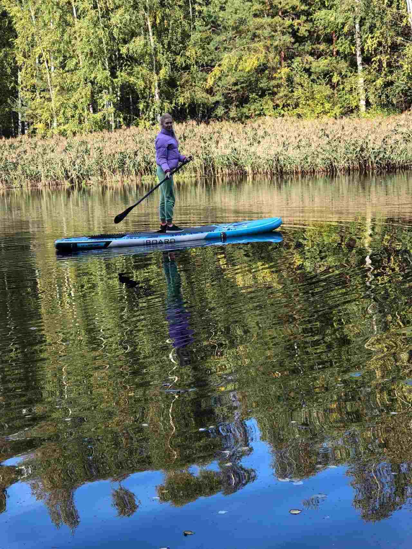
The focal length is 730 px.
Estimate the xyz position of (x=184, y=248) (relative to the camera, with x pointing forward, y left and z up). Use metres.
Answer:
(11.85, 0.35, 0.42)

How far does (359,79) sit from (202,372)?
35662 mm

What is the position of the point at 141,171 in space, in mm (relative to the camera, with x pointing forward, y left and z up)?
(28203, 2491, 3982)

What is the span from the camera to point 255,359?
18.0 feet

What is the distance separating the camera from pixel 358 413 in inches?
169

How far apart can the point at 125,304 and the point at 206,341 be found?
76.9 inches

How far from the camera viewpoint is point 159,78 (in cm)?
4259

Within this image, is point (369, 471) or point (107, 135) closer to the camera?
point (369, 471)

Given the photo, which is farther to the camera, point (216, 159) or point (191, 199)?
point (216, 159)

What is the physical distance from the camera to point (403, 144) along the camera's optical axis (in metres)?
25.1

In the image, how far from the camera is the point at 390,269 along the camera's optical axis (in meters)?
8.62

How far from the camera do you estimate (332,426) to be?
4121 millimetres

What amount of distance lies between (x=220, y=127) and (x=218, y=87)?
14.9m

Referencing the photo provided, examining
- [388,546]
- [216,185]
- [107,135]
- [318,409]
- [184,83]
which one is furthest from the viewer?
[184,83]

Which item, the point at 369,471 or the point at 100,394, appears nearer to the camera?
the point at 369,471

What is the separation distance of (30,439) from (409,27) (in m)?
35.3

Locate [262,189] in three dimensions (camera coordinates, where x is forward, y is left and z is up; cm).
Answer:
(2205, -170, 257)

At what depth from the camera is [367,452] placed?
3.76 metres

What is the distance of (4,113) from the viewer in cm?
5634

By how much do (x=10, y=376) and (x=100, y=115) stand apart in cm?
4023

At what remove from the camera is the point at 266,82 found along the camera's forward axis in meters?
44.2

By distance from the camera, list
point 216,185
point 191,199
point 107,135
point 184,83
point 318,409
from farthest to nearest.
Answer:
1. point 184,83
2. point 107,135
3. point 216,185
4. point 191,199
5. point 318,409

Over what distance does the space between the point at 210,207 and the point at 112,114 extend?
1077 inches
